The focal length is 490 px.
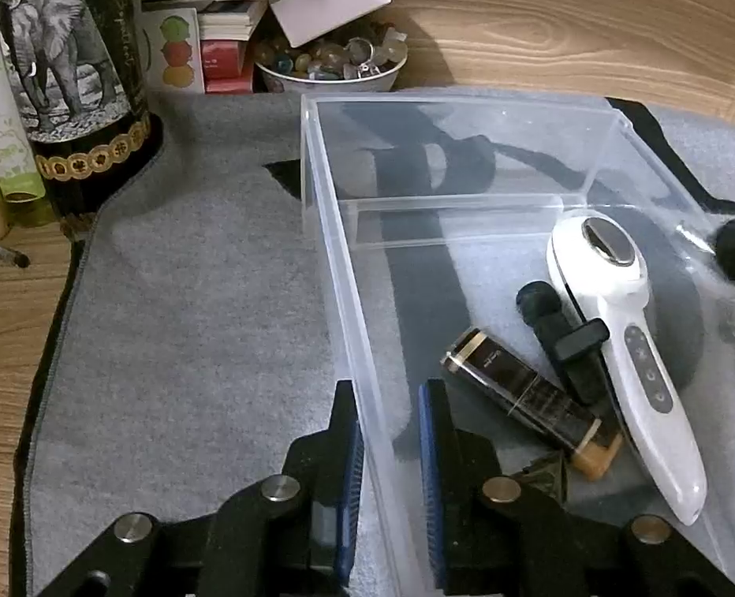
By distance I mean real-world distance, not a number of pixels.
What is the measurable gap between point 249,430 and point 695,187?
0.357 m

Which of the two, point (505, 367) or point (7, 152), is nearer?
point (505, 367)

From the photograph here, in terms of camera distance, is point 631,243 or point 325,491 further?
point 631,243

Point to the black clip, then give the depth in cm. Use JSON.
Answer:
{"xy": [561, 341], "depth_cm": 18.4}

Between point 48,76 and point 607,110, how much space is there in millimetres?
261

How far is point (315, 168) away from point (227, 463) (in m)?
0.110

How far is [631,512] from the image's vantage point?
15.7cm

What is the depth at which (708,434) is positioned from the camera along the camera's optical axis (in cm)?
18.1

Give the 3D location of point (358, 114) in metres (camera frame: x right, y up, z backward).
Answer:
(-0.004, 0.076, -0.191)

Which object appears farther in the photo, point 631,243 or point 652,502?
point 631,243

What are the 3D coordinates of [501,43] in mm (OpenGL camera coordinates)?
(114, 220, -367)

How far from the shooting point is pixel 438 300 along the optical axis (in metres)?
0.219

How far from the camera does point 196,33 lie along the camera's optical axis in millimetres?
235

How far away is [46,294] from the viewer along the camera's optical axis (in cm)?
21.9

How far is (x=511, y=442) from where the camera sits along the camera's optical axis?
0.176m

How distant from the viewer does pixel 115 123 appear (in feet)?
0.649

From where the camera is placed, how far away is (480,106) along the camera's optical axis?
19.6 cm

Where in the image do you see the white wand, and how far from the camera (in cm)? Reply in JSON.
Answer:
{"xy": [632, 348], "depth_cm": 18.2}

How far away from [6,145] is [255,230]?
0.160 meters

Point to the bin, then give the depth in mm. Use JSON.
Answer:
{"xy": [554, 112], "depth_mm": 203}
